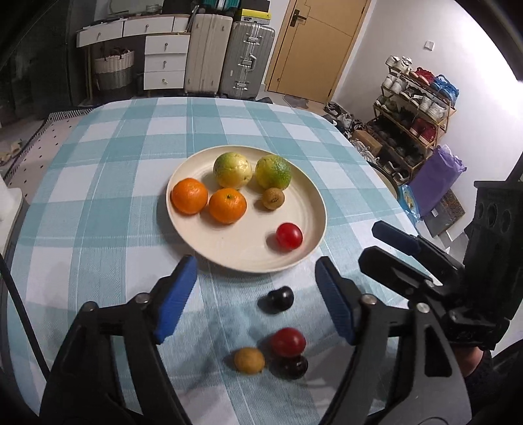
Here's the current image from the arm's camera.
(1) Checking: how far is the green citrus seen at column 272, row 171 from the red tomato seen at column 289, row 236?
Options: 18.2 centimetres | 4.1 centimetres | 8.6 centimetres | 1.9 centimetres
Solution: 8.6 centimetres
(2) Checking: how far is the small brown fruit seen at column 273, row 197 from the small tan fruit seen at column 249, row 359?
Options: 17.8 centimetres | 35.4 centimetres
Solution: 17.8 centimetres
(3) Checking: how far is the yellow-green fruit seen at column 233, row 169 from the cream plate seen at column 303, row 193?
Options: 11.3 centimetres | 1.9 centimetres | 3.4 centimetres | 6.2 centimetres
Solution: 11.3 centimetres
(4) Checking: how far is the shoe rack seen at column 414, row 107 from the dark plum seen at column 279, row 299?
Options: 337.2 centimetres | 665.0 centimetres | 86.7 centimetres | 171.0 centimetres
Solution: 171.0 centimetres
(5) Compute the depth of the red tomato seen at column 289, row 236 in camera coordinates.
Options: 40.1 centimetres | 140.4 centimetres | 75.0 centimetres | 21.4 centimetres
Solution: 21.4 centimetres
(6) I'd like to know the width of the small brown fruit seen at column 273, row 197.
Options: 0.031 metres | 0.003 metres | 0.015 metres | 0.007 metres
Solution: 0.031 metres
